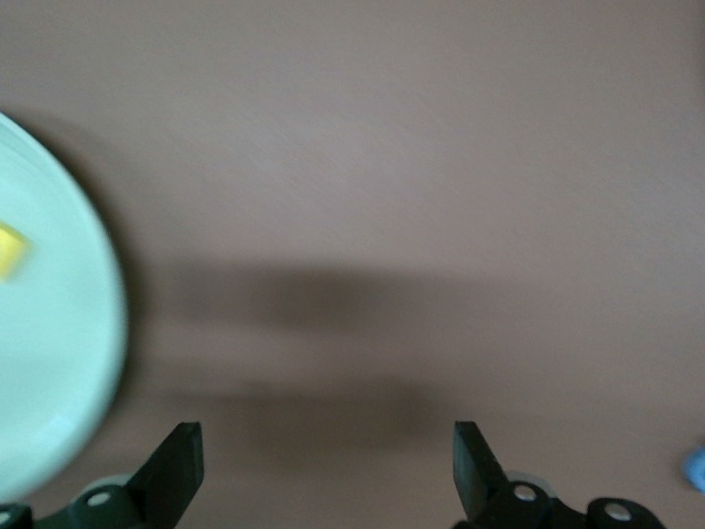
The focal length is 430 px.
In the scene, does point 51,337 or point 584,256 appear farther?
point 584,256

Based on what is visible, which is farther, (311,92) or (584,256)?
(584,256)

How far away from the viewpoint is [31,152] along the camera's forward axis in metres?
0.179

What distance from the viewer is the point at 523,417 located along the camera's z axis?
0.786 feet

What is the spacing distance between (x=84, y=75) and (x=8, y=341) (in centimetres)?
12.9

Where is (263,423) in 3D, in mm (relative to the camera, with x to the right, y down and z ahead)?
(-49, 82, 225)

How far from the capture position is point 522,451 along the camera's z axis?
242mm

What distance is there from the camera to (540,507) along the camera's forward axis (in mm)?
99

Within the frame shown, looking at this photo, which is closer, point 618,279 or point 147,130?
point 147,130

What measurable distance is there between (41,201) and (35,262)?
2.9cm

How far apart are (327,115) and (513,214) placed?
10.9 centimetres

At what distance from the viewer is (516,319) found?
233 millimetres

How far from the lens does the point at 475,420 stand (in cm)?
23.7

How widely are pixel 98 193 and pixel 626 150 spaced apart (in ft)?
0.887

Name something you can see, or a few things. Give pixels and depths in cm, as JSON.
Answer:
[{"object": "yellow letter", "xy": [9, 251], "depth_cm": 19.3}]

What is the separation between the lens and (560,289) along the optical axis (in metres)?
0.233

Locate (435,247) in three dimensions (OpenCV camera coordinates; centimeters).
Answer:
(4.2, -1.1, 22.4)

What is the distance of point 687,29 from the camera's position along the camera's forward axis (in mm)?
221
